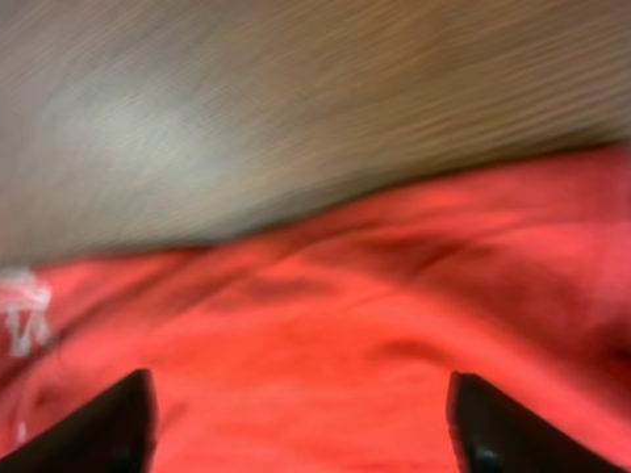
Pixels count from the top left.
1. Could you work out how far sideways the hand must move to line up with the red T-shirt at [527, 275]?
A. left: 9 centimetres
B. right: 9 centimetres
B.
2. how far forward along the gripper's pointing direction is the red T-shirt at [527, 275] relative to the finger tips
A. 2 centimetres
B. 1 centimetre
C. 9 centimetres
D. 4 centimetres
C.
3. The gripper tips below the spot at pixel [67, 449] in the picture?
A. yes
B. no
B.
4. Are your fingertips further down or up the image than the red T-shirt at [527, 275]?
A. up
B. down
B.
